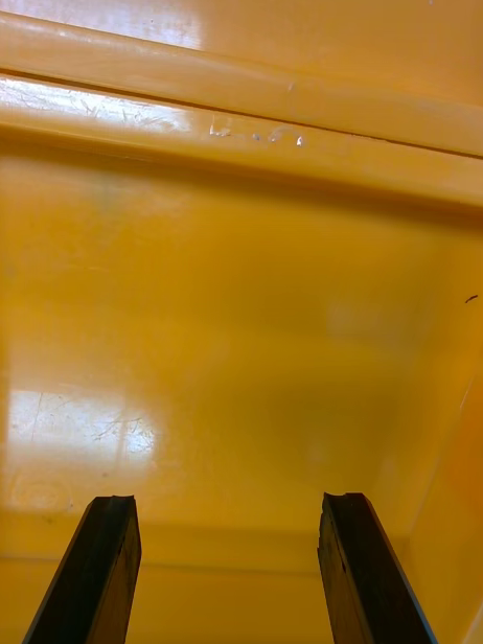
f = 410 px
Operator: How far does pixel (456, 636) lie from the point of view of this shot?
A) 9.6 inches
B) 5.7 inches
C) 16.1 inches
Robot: A)
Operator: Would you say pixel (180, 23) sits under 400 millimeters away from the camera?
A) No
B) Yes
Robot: B)
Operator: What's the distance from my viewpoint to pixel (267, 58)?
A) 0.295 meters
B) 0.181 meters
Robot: B)
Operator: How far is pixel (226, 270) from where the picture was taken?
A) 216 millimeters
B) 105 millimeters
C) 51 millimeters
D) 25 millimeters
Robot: A)
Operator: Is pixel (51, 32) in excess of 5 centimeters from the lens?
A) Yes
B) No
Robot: A)
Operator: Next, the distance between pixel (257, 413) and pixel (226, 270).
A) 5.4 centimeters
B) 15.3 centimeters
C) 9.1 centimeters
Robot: C)
